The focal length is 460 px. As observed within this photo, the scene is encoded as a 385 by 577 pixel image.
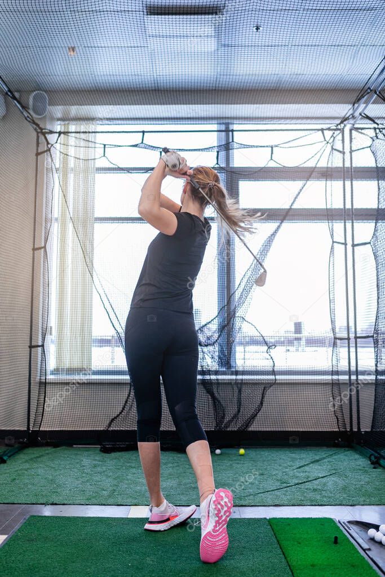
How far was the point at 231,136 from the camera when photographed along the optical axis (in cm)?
387

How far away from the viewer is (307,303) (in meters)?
3.82

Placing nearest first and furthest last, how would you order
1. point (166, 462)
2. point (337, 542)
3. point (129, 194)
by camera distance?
point (337, 542) < point (166, 462) < point (129, 194)

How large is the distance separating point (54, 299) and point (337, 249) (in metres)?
2.39

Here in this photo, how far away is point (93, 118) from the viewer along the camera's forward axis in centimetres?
394

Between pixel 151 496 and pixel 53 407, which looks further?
pixel 53 407

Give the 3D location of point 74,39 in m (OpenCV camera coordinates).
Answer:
(-0.85, -1.79, 3.32)

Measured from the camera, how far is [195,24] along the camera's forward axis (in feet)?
10.3

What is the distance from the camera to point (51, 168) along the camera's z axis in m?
3.80

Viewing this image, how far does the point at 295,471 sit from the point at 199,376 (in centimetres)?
97

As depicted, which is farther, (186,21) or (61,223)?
(61,223)

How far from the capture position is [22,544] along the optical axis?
5.45 feet

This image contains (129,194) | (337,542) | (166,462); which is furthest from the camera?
(129,194)

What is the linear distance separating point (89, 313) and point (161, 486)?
1.73 metres

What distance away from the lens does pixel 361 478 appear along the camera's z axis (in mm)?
2596

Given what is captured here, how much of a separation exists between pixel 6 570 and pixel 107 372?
7.47 feet

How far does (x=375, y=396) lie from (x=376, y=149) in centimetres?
172

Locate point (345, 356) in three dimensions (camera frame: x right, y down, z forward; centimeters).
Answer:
(131, 58, 393)

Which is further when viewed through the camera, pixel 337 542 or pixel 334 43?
pixel 334 43

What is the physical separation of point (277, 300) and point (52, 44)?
8.48 feet

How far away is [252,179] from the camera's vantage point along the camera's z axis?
3.67 m

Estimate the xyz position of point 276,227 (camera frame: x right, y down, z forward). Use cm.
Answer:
(62, -45, 342)

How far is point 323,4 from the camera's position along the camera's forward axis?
2.85m
